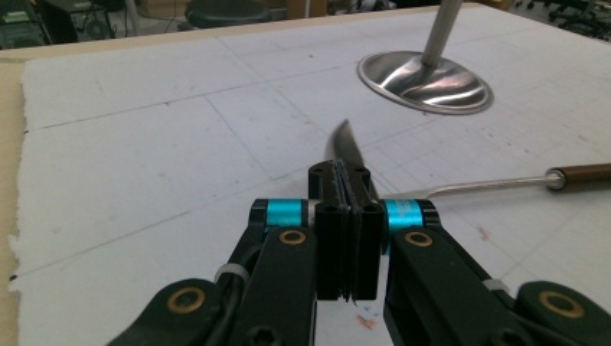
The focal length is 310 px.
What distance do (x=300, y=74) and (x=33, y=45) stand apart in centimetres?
137.5

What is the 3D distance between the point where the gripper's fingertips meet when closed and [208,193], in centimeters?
11.0

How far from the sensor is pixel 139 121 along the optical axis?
0.246m

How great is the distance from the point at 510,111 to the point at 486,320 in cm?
33.3

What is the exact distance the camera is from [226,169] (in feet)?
0.707

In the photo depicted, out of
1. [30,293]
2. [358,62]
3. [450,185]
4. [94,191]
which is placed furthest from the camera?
[358,62]

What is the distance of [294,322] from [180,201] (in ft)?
0.528

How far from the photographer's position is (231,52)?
36.1cm

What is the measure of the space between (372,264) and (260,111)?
0.700 feet

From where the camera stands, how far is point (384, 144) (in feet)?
0.828

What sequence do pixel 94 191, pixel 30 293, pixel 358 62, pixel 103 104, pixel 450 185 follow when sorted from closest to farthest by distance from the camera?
pixel 30 293
pixel 94 191
pixel 450 185
pixel 103 104
pixel 358 62

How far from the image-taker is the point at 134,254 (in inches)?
6.37

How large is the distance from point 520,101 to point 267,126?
0.276m

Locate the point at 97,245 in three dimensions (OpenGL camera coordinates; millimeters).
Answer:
(-110, -38, -163)

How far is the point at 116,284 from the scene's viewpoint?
0.149 meters

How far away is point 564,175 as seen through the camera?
22.2cm

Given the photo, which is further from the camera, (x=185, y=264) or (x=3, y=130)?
(x=3, y=130)

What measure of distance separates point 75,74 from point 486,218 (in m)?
0.367

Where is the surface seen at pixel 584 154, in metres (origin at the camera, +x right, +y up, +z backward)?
(0.240, 0.015, -0.268)

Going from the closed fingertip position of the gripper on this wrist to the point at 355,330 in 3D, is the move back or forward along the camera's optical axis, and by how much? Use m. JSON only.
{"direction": "forward", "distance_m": 0.030}

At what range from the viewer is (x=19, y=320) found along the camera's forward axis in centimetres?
13.4

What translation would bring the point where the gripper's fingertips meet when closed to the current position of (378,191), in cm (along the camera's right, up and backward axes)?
(4.0, -0.5, -9.9)

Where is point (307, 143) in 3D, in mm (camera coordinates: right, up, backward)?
(1, 23, -245)

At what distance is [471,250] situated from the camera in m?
0.183

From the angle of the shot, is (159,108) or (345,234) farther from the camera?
(159,108)

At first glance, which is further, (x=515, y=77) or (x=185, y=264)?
(x=515, y=77)

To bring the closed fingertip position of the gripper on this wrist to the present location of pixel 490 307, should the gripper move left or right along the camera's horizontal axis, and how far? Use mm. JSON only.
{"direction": "right", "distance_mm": 21}
